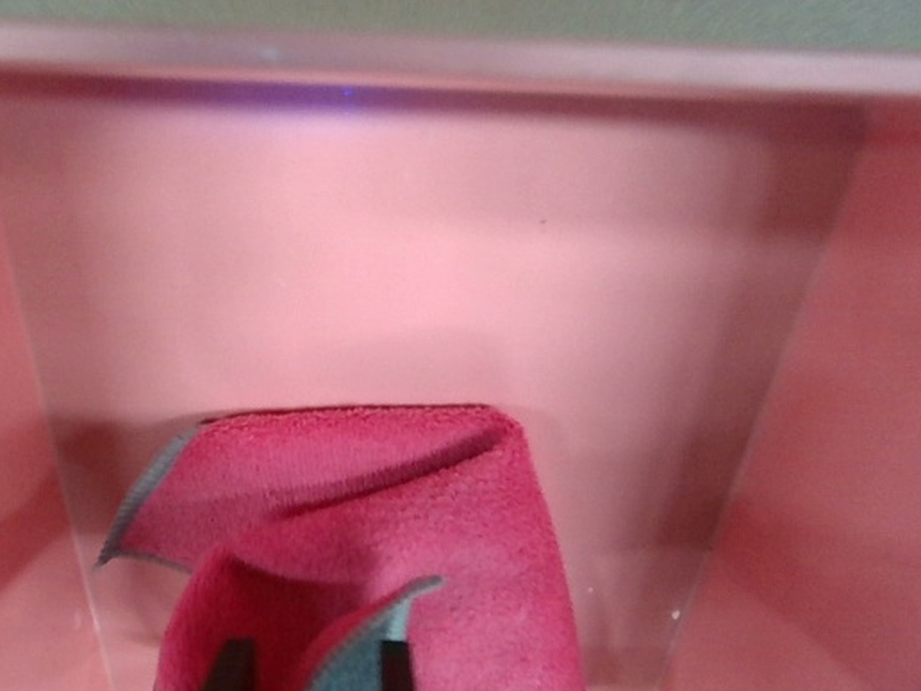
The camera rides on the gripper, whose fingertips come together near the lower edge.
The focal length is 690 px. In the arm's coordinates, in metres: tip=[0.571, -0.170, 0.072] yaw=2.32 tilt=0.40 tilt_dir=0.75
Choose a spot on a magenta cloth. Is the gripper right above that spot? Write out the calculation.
Magenta cloth: at (309, 518)
Where the gripper would land: (323, 650)
Gap right in the picture ~ -0.005 m
Gap up in the picture ~ 0.013 m
Picture right, in the arm's axes = (cos(yaw), sin(yaw)) = (cos(2.32), sin(2.32)) = (-0.681, 0.732)
Picture up, in the arm's axes = (-sin(yaw), cos(yaw)) = (-0.732, -0.681)
Move = gap right * picture right + gap up * picture up = -0.005 * (-0.681, 0.732) + 0.013 * (-0.732, -0.681) = (-0.006, -0.013) m
Goal = tip + move = (0.571, -0.170) + (-0.006, -0.013) = (0.565, -0.183) m
Distance to move = sqrt((-0.006)**2 + (-0.013)**2) = 0.014 m
Lined up (within 0.02 m)? 0.014 < 0.02, so yes
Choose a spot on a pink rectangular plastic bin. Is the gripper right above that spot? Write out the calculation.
Pink rectangular plastic bin: at (63, 259)
Where the gripper would land: (323, 650)
Gap right in the picture ~ -0.069 m
Gap up in the picture ~ 0.082 m
Picture right, in the arm's axes = (cos(yaw), sin(yaw)) = (cos(2.32), sin(2.32)) = (-0.681, 0.732)
Picture up, in the arm's axes = (-sin(yaw), cos(yaw)) = (-0.732, -0.681)
Move = gap right * picture right + gap up * picture up = -0.069 * (-0.681, 0.732) + 0.082 * (-0.732, -0.681) = (-0.013, -0.106) m
Goal = tip + move = (0.571, -0.170) + (-0.013, -0.106) = (0.558, -0.276) m
Distance to move = sqrt((-0.013)**2 + (-0.106)**2) = 0.107 m
Lined up (within 0.02 m)? 0.107 >= 0.02, so no
